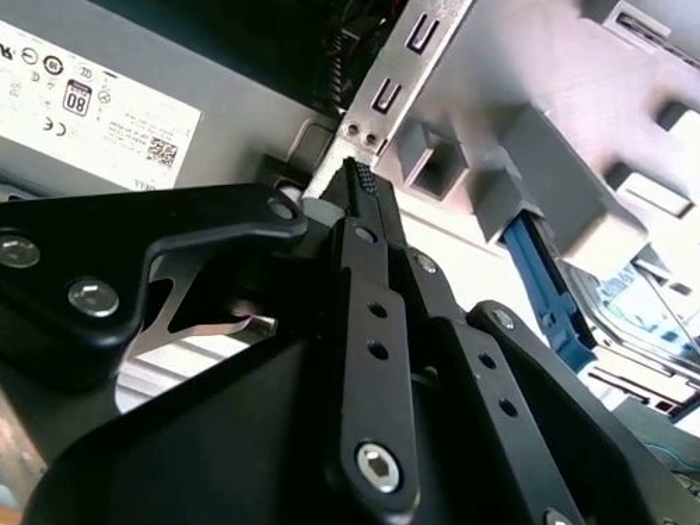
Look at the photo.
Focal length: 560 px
Between the surface at (86, 321) and the surface at (693, 203), the object deeper in the scene is the surface at (693, 203).
Measured point to point, the surface at (485, 412) and the surface at (657, 328) are 27cm apart.
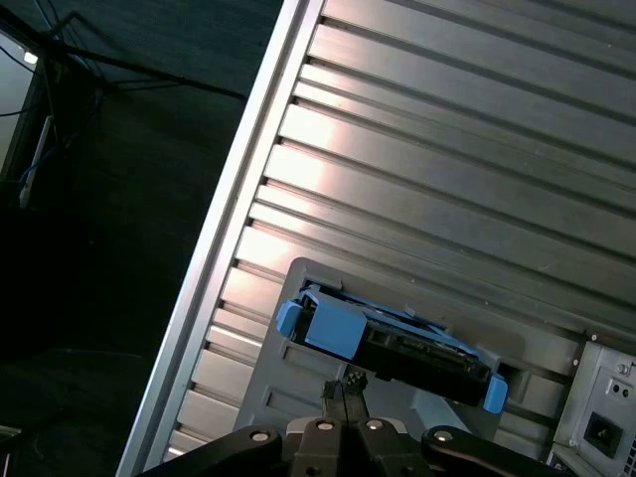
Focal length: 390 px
Between the surface at (307, 276) and the surface at (124, 336), the object deeper in the scene is the surface at (124, 336).
Measured point to point, the surface at (508, 40) and the surface at (112, 445) are 138cm apart.
